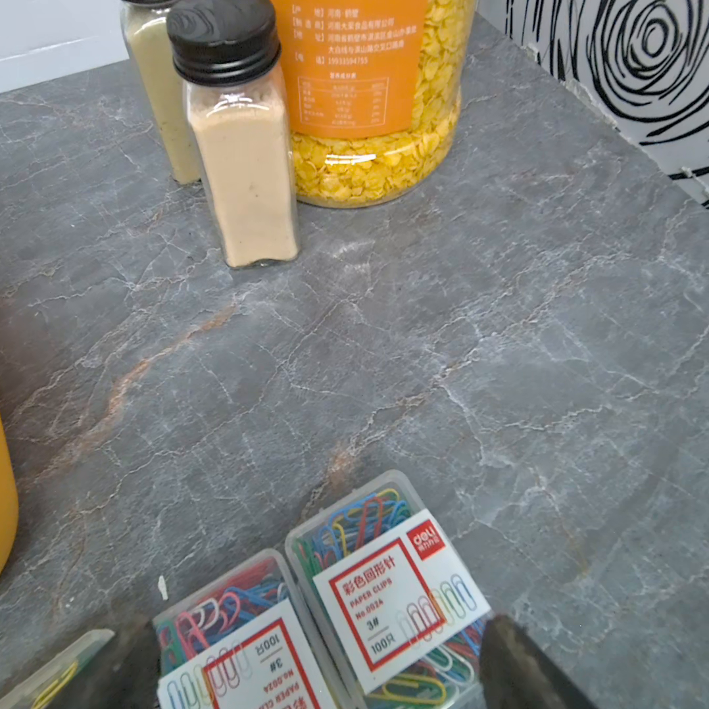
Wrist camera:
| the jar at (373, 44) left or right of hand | Right. |
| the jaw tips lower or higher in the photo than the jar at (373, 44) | Lower. |
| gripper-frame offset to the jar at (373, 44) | 2.2 cm right, 12.6 cm up, 17.1 cm forward. |
